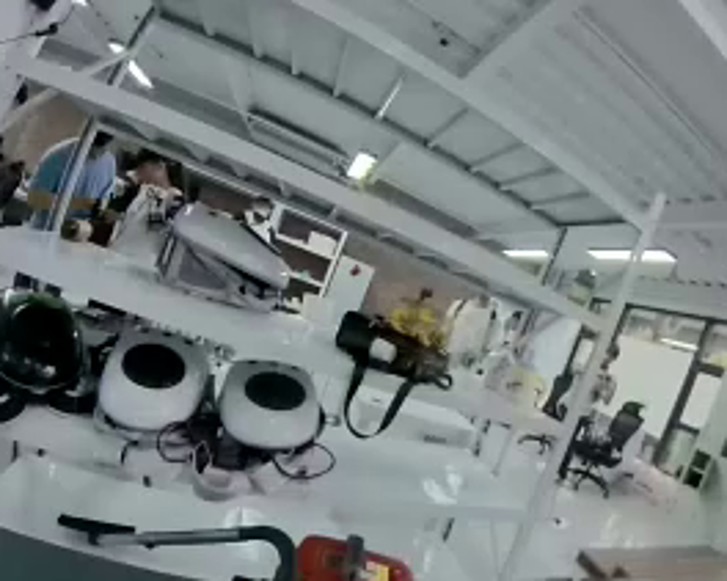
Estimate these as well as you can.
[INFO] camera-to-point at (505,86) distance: 9.1 ft.
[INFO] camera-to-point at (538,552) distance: 6.8 ft.
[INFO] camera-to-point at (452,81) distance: 3.8 ft.
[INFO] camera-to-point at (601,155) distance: 9.3 ft.
